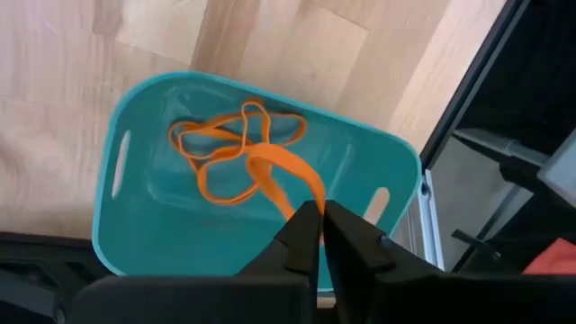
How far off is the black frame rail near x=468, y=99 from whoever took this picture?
~22.5 cm

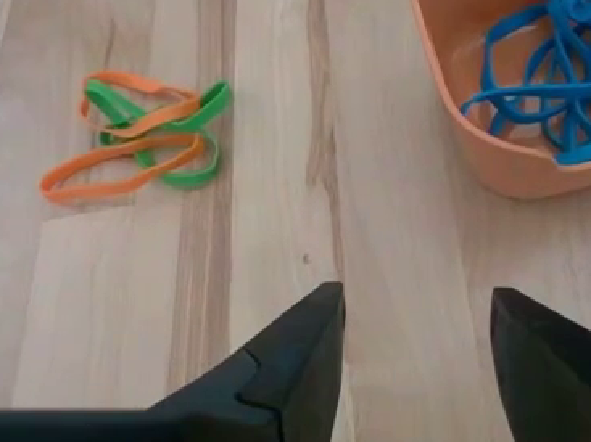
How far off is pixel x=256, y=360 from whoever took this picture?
~7.2 cm

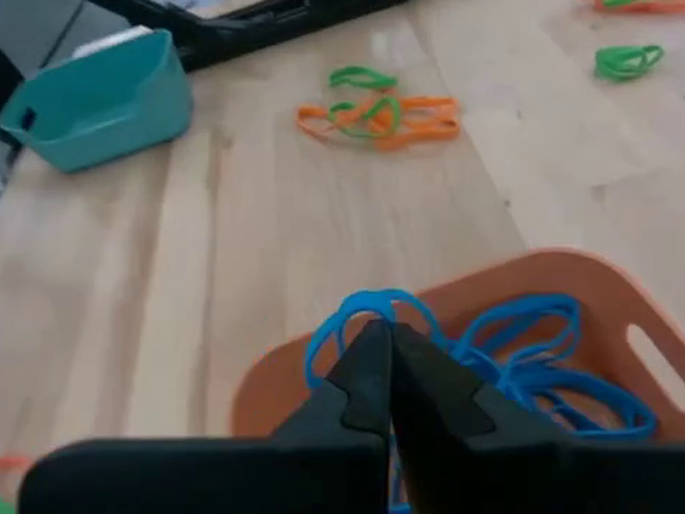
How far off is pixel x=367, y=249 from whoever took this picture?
~28.0 cm

